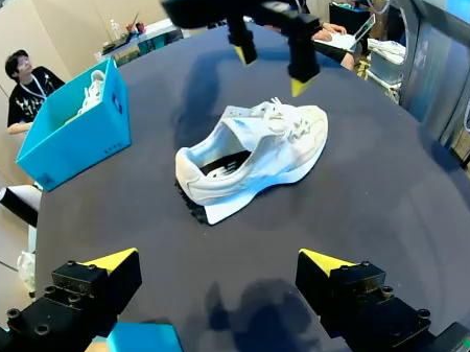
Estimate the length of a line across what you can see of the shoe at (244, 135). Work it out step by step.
Real size ≈ 13.4 cm
Edges: (230, 106), (270, 185)
Size in the image = √((270 - 230)² + (185 - 106)²) = 89 px
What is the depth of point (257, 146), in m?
0.284
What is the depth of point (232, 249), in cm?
31.1
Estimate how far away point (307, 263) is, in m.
0.096
